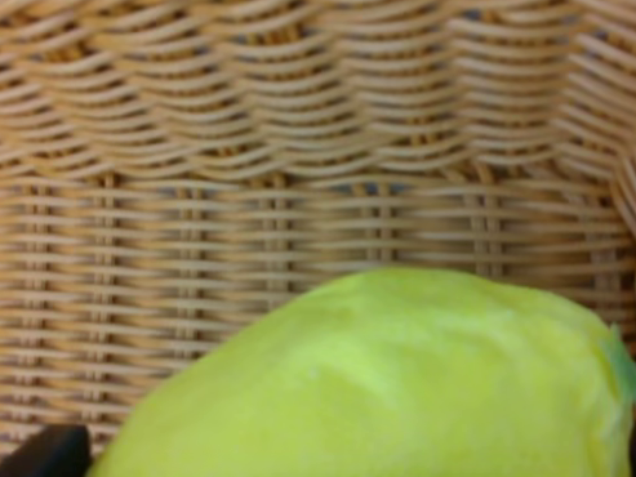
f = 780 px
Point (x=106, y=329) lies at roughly 21 centimeters from the camera.
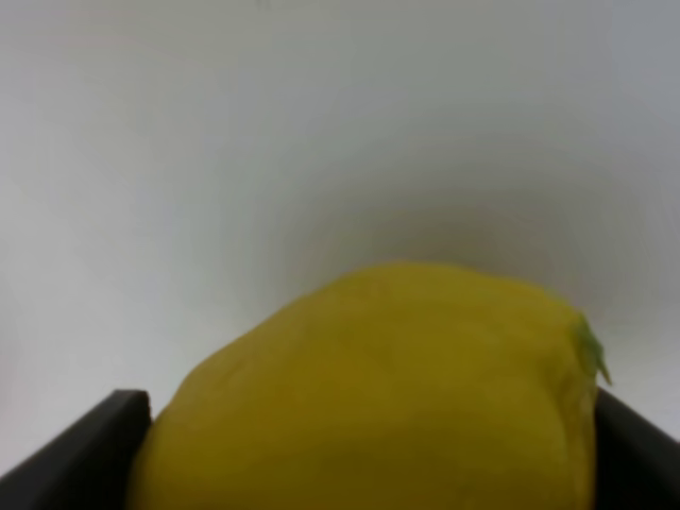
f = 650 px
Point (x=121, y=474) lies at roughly 10 centimeters from the camera.
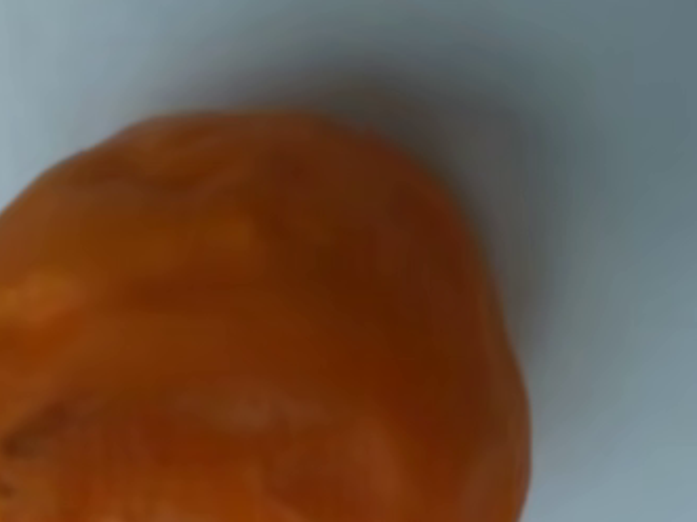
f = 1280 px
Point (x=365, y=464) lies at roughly 14 centimeters from the camera.
